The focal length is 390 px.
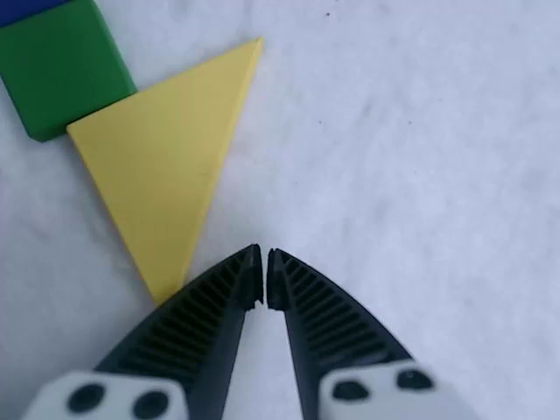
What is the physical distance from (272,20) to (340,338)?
0.11 m

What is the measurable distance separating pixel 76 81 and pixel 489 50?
0.15 metres

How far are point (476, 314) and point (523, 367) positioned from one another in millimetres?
27

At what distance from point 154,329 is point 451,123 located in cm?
12.1

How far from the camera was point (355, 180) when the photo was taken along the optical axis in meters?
0.14

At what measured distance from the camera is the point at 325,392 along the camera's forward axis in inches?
2.95

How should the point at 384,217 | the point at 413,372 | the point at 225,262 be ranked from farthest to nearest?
the point at 384,217, the point at 225,262, the point at 413,372

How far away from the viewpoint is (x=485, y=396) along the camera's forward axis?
0.14 metres

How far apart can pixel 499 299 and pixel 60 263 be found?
0.502 ft

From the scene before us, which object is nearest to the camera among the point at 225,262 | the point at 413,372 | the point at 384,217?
the point at 413,372

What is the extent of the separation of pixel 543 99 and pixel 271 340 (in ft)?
0.44

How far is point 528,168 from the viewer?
0.14 meters

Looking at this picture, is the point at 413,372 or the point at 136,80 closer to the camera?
the point at 413,372

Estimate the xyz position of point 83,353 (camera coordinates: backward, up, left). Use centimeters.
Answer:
(-13.2, -4.7, 6.9)

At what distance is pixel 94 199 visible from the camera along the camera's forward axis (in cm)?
13.6

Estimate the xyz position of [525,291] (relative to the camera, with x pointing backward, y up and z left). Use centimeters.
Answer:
(-14.3, -2.9, -8.5)

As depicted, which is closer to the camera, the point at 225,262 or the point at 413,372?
the point at 413,372

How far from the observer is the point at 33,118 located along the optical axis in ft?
0.43

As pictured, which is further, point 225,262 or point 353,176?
point 353,176

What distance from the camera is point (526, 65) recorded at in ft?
0.49

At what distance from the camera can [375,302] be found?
5.51 inches

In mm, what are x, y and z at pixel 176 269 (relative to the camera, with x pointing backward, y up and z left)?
(-132, -20, 38)

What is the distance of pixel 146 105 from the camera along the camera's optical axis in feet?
0.45
